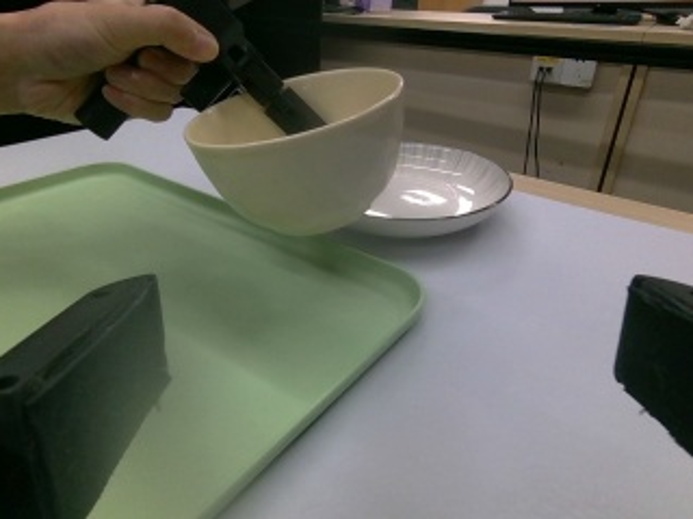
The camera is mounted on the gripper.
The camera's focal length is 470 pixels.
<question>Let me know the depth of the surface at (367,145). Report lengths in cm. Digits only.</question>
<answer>22.6</answer>
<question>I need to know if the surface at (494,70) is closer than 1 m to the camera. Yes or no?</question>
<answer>no</answer>
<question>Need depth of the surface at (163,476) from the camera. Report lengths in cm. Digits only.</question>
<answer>18.7</answer>
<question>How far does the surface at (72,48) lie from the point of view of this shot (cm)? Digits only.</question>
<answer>25.4</answer>
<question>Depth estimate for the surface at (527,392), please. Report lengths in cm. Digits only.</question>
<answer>22.7</answer>
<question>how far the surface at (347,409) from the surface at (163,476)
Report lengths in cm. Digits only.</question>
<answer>8.2</answer>
